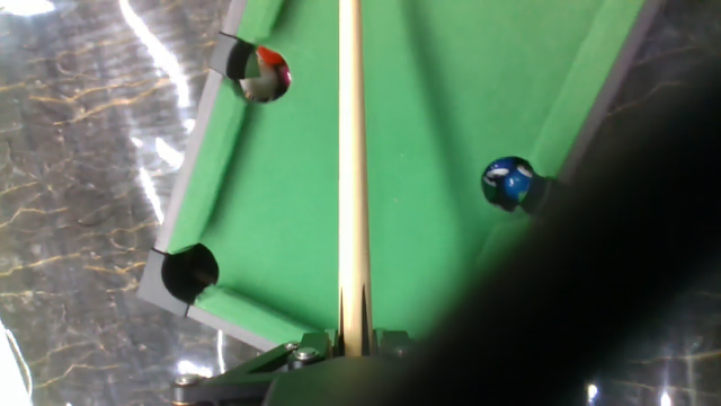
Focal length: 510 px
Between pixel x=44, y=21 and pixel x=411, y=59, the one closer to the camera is pixel x=411, y=59.
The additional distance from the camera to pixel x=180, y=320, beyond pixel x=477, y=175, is 111 mm.
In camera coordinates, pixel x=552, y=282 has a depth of 329 mm.
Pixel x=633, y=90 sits 350 mm from the camera.
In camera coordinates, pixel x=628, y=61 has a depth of 286 mm.
